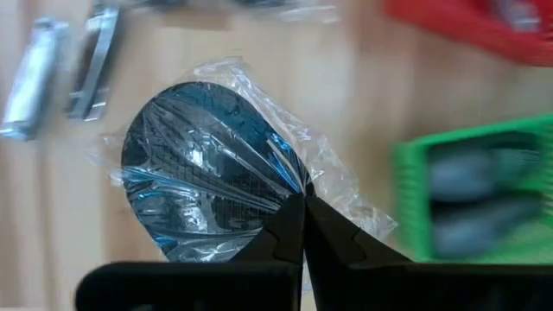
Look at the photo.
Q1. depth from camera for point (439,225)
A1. 18.2 cm

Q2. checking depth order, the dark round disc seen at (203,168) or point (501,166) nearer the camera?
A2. the dark round disc seen at (203,168)

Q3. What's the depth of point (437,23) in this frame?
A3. 18.8 cm

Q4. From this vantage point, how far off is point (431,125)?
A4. 21.5 cm

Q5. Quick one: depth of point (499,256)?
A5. 19.9 cm

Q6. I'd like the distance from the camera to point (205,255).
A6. 12.3 cm

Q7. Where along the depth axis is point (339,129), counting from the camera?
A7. 20.9 cm

